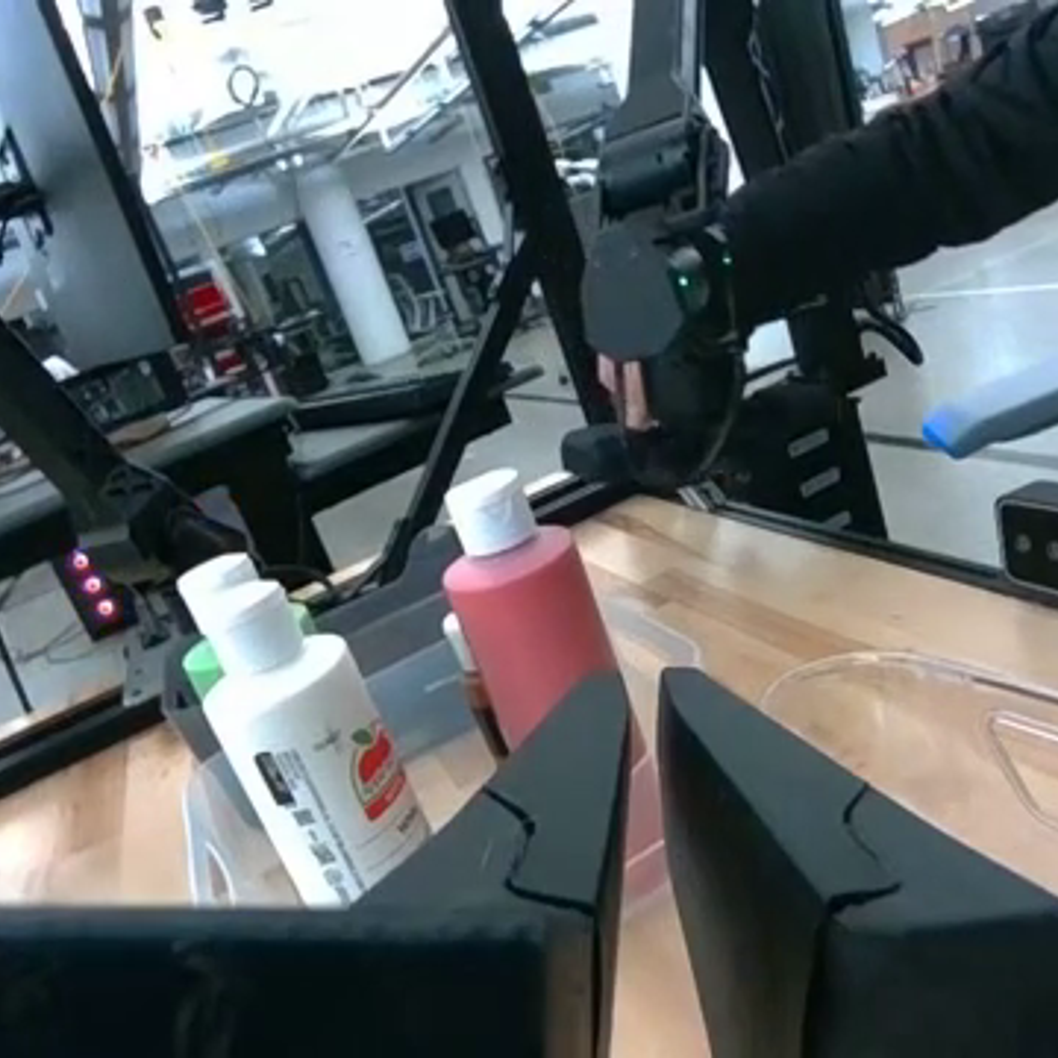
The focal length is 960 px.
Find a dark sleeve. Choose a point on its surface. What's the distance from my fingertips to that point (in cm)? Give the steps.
Where the fingertips would meet: pixel (643, 705), depth ≈ 11.0 cm
Dark sleeve: pixel (1027, 127), depth ≈ 52.8 cm
Ahead = object depth - fingertip depth = 52.8 - 11.0 = 41.8 cm
Right of the fingertips ≈ 25.4 cm
Down from the fingertips ≈ -24.9 cm
Straight-line distance = √(ahead² + right² + down²) = √(41.8² + 25.4² + (-24.9)²) = 54.9 cm
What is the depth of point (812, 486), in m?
0.918
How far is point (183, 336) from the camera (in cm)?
107.2
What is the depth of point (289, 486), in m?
1.218
